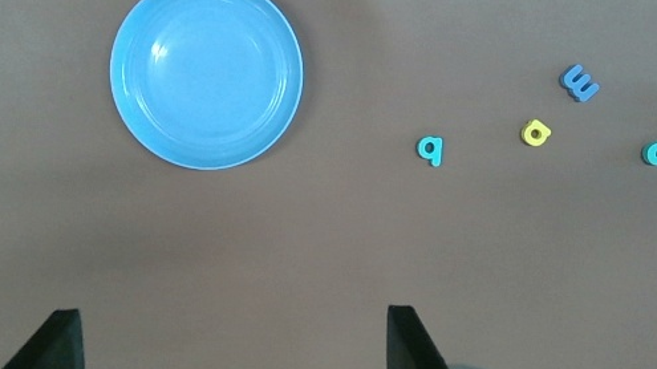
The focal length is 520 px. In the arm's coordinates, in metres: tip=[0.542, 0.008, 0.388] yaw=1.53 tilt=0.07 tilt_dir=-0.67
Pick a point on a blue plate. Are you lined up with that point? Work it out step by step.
Blue plate: at (205, 67)
Going straight down, the gripper lands at: (274, 130)
Error right in the picture ~ -0.072 m
Error up in the picture ~ 0.067 m
Picture right, in the arm's axes = (cos(yaw), sin(yaw)) = (cos(1.53), sin(1.53)) = (0.041, 0.999)
Picture up, in the arm's axes = (-sin(yaw), cos(yaw)) = (-0.999, 0.041)
Move = error right * picture right + error up * picture up = -0.072 * (0.041, 0.999) + 0.067 * (-0.999, 0.041) = (-0.070, -0.069) m
Target = tip + move = (0.542, 0.008) + (-0.070, -0.069) = (0.472, -0.061) m
Distance to move = sqrt((-0.070)**2 + (-0.069)**2) = 0.098 m
Lined up (within 0.02 m)? 0.098 >= 0.02, so no
